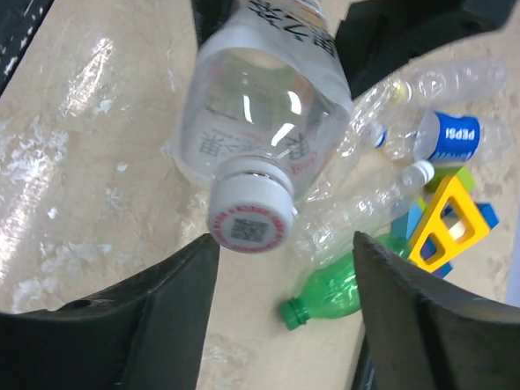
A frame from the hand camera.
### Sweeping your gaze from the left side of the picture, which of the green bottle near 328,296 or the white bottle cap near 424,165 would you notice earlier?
the green bottle

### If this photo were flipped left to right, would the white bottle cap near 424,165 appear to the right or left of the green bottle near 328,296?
left

